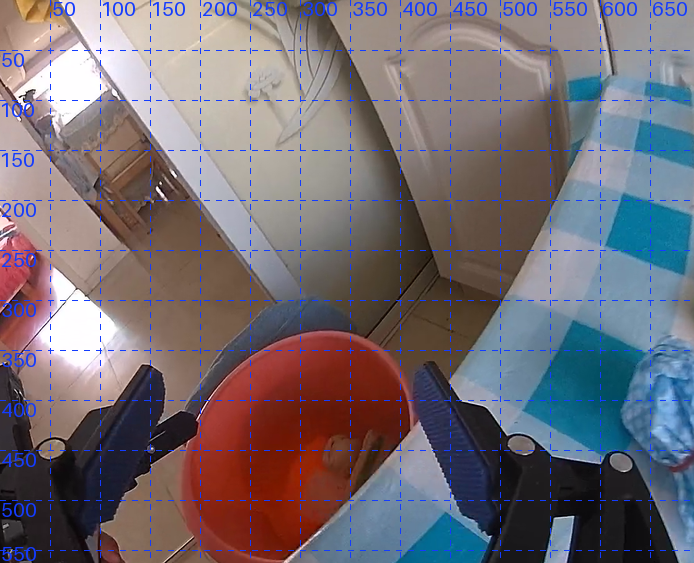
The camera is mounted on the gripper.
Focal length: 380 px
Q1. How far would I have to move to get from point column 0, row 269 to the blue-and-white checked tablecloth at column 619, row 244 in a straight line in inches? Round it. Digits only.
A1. 163

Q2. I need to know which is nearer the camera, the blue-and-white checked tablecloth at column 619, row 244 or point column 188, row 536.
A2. blue-and-white checked tablecloth at column 619, row 244

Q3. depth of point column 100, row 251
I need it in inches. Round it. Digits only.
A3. 82

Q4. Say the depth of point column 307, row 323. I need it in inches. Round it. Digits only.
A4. 18

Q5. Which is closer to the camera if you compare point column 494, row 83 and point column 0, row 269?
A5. point column 494, row 83

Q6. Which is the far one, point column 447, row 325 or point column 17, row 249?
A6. point column 17, row 249

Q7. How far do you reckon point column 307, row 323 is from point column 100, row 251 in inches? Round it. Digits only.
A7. 88

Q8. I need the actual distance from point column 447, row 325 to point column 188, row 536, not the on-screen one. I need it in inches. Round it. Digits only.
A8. 33

